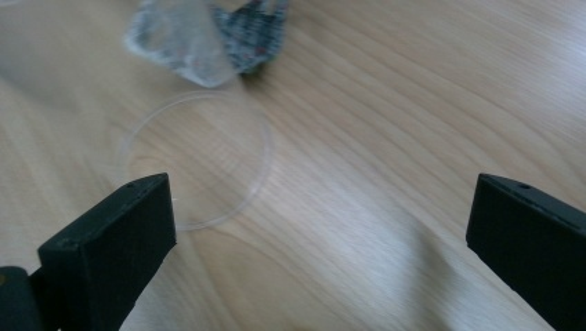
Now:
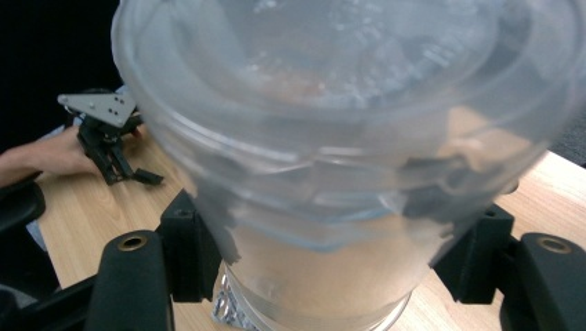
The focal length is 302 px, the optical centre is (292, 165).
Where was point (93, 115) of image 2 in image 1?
out of view
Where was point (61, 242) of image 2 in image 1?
out of view
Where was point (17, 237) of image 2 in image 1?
out of view
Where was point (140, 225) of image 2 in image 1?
out of view
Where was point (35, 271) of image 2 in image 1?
out of view
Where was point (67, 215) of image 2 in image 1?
out of view
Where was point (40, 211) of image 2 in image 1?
out of view
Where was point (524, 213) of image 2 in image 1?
out of view
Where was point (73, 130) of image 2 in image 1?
out of view
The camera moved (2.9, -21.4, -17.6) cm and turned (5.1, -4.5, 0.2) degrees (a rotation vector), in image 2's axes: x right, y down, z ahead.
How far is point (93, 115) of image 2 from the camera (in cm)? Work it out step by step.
Same point in image 1: out of view, so can't triangulate
Estimated depth ≈ 37.2 cm
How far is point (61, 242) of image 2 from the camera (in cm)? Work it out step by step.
Same point in image 1: out of view, so can't triangulate
Estimated depth ≈ 42.8 cm
